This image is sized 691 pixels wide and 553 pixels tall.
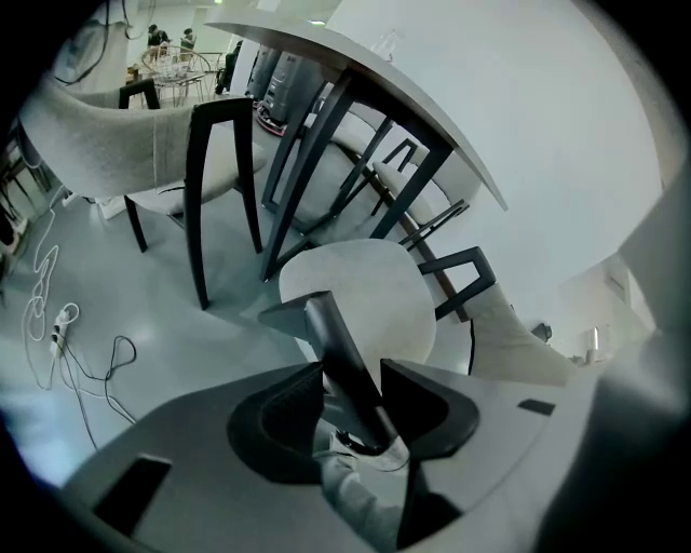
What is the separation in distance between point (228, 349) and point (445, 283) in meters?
1.591

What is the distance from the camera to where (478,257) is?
36.9 centimetres

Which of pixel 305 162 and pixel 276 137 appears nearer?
pixel 305 162

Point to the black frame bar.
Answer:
(329, 329)

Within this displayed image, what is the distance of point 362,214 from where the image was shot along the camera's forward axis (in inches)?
47.79

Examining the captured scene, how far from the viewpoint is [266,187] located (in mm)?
706

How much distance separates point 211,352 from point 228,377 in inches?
4.29

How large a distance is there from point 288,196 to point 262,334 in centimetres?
50.7

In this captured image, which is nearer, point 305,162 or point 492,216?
point 305,162

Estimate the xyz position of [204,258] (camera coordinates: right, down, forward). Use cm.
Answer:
(-61.4, -8.8, 56.4)

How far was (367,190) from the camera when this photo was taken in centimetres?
141.7

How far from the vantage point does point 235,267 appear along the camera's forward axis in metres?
0.623

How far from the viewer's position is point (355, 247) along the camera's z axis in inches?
15.39

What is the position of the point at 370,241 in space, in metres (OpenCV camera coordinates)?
(0.062, -0.103, 0.434)

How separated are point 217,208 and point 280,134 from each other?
1047mm

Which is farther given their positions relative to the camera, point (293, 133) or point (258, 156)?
point (293, 133)

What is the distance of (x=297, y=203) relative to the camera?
39.6 centimetres

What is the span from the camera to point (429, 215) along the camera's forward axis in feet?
2.407
